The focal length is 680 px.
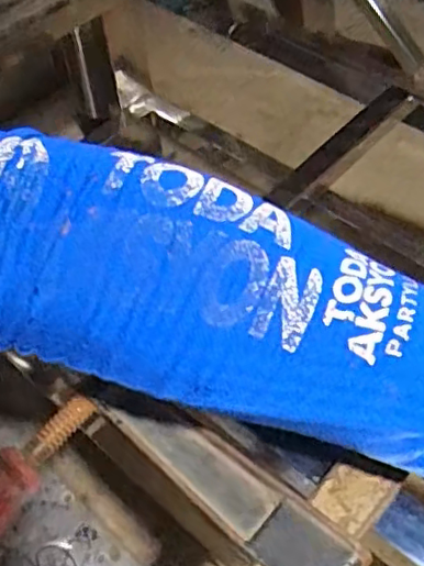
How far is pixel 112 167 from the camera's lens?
9.95 inches

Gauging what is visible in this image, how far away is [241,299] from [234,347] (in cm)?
1.8

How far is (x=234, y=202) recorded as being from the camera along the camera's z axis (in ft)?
0.865

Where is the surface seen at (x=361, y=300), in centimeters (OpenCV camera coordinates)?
(5.6, 0.6, 25.1)

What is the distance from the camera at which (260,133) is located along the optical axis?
108.1 centimetres

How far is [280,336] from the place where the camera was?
9.72 inches

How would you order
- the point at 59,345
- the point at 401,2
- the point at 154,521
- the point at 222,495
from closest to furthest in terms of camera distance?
the point at 59,345, the point at 222,495, the point at 154,521, the point at 401,2

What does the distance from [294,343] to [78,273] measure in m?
0.082

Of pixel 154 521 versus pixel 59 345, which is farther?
pixel 154 521

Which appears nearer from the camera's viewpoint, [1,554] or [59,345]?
[59,345]

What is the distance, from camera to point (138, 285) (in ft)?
0.799

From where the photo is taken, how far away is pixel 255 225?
25.8cm

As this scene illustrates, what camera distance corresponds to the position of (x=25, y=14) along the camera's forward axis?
0.584 m

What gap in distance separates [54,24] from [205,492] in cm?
47.0

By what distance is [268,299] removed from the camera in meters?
0.246

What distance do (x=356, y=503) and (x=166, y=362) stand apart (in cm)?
12.0

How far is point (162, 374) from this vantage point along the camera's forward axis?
0.264 metres

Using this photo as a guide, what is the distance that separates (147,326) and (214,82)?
906 mm

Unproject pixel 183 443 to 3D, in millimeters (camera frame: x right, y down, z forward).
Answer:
(-14, 79, 340)

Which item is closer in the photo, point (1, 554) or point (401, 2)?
point (1, 554)

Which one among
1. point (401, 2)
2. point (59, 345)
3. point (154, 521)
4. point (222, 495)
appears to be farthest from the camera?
point (401, 2)

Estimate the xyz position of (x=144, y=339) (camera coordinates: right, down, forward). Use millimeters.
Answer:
(-25, 20, 254)

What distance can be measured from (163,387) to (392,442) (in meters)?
0.091
